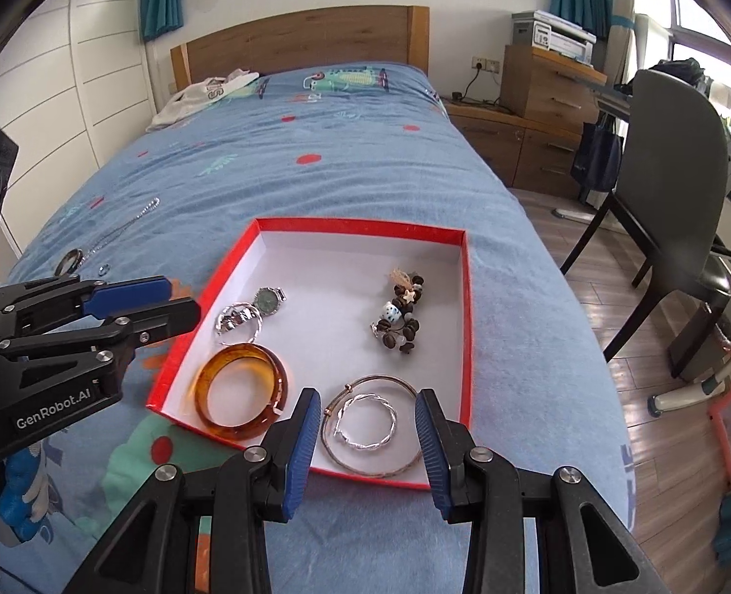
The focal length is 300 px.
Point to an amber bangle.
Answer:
[275,377]

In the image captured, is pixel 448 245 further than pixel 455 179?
No

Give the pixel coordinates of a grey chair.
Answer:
[677, 179]

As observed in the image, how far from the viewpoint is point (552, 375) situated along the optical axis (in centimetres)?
19.5

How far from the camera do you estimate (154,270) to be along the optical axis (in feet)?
0.967

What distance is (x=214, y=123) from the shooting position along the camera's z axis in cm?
83.9

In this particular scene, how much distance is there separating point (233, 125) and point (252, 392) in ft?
2.851

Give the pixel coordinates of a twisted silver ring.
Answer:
(391, 416)

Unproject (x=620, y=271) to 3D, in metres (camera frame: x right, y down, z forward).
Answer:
(1.161, -0.141, 1.029)

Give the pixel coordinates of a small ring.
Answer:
(104,268)

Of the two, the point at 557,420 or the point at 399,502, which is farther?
the point at 557,420

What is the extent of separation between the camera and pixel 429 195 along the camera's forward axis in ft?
1.218

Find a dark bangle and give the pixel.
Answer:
(70, 261)

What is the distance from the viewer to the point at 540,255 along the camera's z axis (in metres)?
0.312

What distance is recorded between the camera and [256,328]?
23.7 cm

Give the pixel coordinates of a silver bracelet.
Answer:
[238,320]

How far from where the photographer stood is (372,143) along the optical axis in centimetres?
54.1

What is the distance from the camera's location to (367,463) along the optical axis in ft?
0.541

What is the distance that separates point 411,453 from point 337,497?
0.053 m

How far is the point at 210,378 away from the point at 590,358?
313 millimetres

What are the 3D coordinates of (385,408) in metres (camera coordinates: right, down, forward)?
(0.013, 0.072, 0.189)

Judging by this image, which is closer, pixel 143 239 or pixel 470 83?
pixel 143 239

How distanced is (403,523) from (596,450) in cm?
14.9
